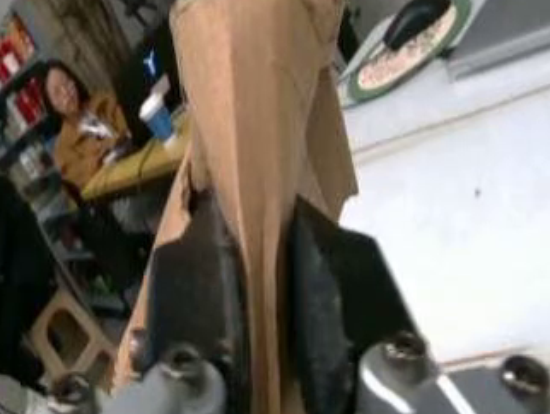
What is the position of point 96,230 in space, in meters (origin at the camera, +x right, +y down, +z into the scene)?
(-0.843, 0.081, 2.519)

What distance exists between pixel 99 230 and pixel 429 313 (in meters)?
2.19

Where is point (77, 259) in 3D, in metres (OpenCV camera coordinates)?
(-1.211, 0.239, 3.255)

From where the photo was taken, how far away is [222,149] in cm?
12.2

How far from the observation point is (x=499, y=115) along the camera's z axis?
66.2 cm

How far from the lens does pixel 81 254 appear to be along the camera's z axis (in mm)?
3179

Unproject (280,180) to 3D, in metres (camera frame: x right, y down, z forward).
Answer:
(0.001, -0.004, 0.122)

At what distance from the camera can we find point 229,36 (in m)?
0.12

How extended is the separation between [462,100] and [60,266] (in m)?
2.90

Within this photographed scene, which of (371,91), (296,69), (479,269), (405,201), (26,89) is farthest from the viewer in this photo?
(26,89)

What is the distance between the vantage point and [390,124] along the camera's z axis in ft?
2.68

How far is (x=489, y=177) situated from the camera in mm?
597

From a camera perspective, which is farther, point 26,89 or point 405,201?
point 26,89

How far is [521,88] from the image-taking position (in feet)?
2.20

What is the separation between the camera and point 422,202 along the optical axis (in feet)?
2.09

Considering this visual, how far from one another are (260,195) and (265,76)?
0.065 feet

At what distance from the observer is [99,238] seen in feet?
8.39

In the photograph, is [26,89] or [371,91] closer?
[371,91]

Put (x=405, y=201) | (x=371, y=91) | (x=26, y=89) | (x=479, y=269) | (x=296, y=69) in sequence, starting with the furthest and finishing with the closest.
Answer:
(x=26, y=89) → (x=371, y=91) → (x=405, y=201) → (x=479, y=269) → (x=296, y=69)

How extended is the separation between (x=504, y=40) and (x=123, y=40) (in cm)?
361.9

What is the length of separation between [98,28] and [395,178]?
11.891 feet

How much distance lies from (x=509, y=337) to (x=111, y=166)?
1.96m

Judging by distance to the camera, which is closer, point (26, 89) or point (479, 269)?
point (479, 269)
